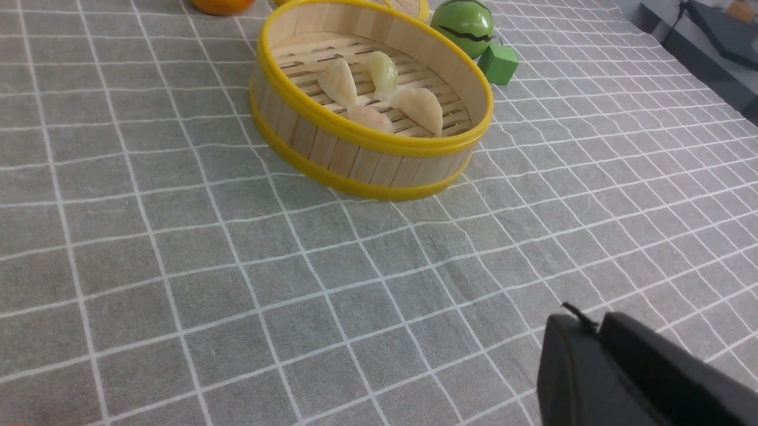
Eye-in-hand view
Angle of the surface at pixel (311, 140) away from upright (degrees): 0
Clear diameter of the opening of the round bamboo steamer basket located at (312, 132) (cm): 20
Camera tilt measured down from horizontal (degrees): 44
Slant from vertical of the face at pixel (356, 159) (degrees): 0
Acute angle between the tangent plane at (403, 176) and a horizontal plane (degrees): 89
